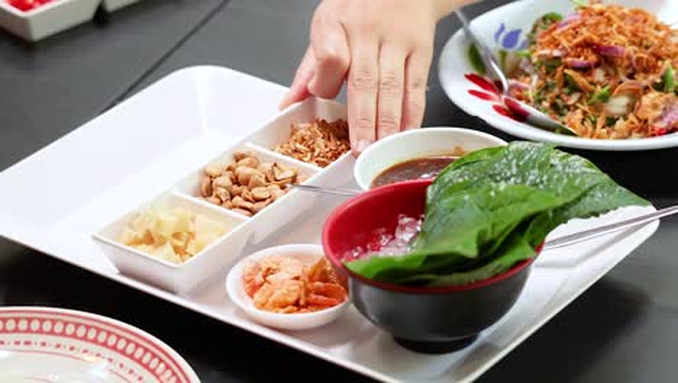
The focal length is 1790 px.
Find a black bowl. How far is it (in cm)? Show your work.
Position in the image: (407, 302)
Opposite edges: (333, 212), (481, 331)
Apparent size = sqrt((481 - 333)**2 + (331 - 212)**2) = 190 px
Physical size ~ 9.6 cm
Distance from the camera = focal length * physical size / apparent size = 1790 * 9.6 / 190 = 90.4 cm
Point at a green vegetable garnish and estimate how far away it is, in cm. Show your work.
Position in the image: (497, 215)
Opposite edges: (358, 273), (596, 169)
Apparent size = sqrt((596 - 358)**2 + (273 - 169)**2) = 260 px
Physical size ~ 12.9 cm
Distance from the camera = focal length * physical size / apparent size = 1790 * 12.9 / 260 = 88.8 cm
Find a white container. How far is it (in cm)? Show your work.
Position in the image: (235, 221)
Opposite edges: (131, 276), (345, 116)
Apparent size = sqrt((345 - 131)**2 + (276 - 116)**2) = 267 px
Physical size ~ 15.4 cm
Distance from the camera = focal length * physical size / apparent size = 1790 * 15.4 / 267 = 103.2 cm
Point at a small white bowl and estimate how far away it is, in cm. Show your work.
Position in the image: (416, 148)
Opposite edges: (355, 164), (504, 141)
Apparent size = sqrt((504 - 355)**2 + (164 - 141)**2) = 151 px
Physical size ~ 9.1 cm
Distance from the camera = focal length * physical size / apparent size = 1790 * 9.1 / 151 = 107.9 cm
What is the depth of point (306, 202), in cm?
107.5
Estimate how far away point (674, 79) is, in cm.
119.8
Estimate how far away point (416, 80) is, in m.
1.169
